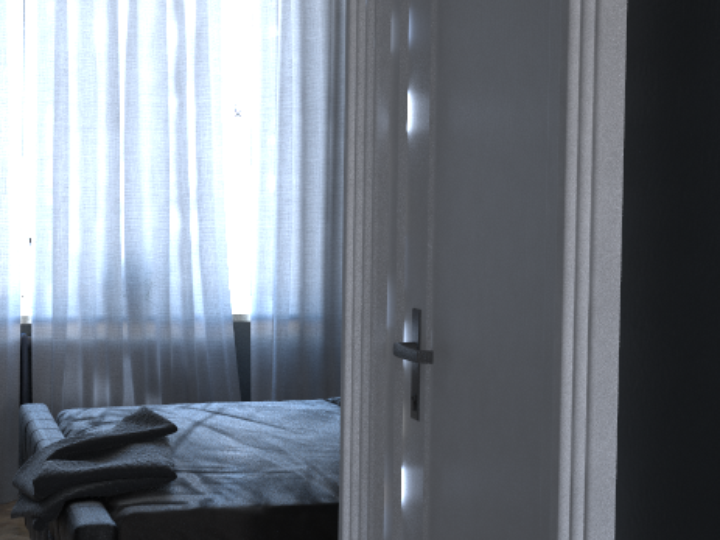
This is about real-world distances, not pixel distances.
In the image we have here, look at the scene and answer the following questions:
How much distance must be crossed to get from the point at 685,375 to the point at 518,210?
22.9 inches

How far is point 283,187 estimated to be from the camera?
637cm

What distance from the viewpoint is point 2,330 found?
601 cm

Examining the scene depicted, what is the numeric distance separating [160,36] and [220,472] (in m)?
2.81

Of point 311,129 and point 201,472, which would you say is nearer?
point 201,472

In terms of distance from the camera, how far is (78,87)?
6091 mm

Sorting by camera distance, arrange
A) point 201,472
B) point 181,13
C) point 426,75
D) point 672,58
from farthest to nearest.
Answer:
1. point 181,13
2. point 201,472
3. point 426,75
4. point 672,58

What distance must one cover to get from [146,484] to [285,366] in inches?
106

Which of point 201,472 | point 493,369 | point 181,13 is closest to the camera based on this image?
point 493,369

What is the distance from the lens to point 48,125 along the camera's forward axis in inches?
239

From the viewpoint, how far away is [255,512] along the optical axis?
12.0ft

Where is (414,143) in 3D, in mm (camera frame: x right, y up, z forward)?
(102, 239, 2624)

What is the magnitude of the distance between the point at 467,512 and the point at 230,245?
4494mm

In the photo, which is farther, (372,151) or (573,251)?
(372,151)

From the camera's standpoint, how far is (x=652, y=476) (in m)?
1.75

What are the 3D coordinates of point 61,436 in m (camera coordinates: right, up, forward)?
(-1.02, -0.57, 4.64)

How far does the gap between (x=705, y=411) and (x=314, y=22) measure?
4953mm

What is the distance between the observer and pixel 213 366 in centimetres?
627

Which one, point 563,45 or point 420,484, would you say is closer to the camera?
point 563,45

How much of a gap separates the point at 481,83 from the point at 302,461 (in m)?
1.96

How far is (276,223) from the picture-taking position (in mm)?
6371

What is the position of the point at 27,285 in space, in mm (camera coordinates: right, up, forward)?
(-1583, -74, 6465)

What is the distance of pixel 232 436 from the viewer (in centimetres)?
432
